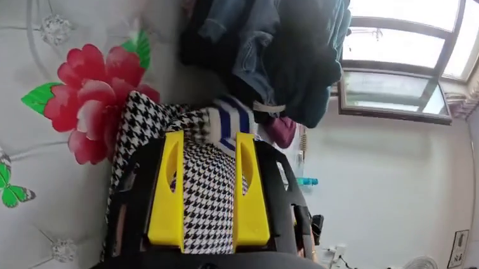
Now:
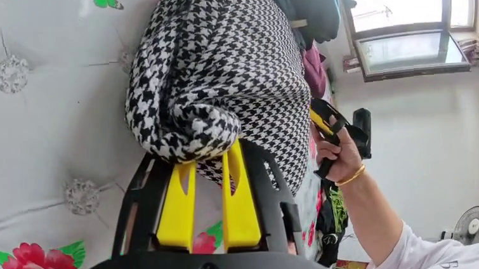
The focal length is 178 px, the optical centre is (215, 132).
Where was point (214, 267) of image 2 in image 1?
on the gripper
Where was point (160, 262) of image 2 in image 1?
on the gripper
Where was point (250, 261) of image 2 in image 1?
on the gripper
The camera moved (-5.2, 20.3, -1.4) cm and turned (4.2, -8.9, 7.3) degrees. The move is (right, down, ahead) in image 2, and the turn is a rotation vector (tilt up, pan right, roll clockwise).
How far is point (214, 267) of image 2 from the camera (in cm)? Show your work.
In image 1: it moves with the camera, so can't triangulate
Estimated depth ≈ 4.7 cm
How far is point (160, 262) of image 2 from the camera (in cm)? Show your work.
In image 1: it moves with the camera, so can't triangulate
Estimated depth ≈ 4.6 cm
